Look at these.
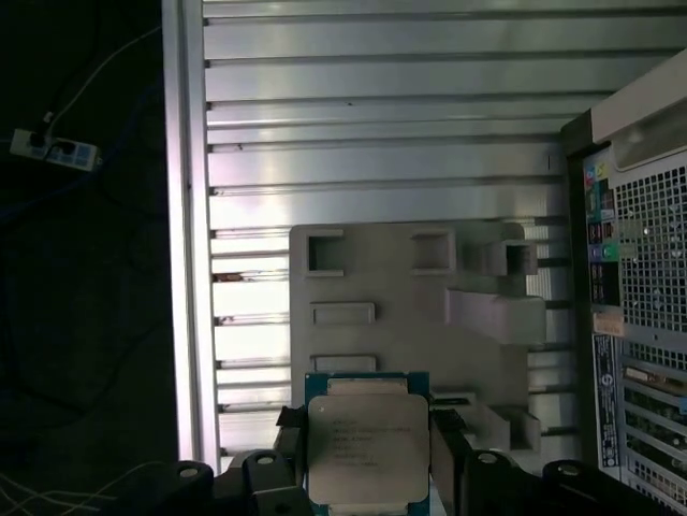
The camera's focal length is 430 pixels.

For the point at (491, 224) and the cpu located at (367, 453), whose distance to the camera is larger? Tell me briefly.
It's the point at (491, 224).
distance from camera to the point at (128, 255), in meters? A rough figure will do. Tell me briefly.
I'd say 1.19 m.
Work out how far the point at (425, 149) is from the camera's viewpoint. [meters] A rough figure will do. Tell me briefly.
It's about 0.40 m away.
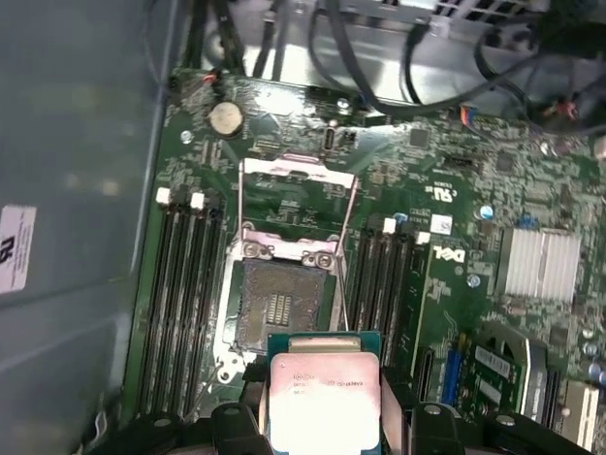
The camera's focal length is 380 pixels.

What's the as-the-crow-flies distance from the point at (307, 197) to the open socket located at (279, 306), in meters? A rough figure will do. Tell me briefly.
Close to 0.07 m.
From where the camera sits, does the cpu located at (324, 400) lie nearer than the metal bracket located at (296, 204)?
Yes.
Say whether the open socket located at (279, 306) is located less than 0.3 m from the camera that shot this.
Yes.
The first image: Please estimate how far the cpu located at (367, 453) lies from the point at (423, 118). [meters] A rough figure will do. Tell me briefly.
The distance is about 0.33 m.
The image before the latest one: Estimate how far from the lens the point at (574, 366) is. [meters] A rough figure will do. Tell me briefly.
The camera is 0.40 m from the point at (574, 366).
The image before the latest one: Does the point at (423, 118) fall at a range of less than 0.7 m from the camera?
Yes.
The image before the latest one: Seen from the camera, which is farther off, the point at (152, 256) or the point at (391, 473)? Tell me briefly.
Farther: the point at (152, 256)
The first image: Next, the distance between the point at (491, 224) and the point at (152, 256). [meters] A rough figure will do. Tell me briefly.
About 1.05 m, straight-line.
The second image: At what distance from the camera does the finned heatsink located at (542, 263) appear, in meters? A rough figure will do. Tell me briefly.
It's about 0.24 m away.
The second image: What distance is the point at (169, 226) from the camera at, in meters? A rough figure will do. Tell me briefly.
The point at (169, 226) sits about 0.24 m away.
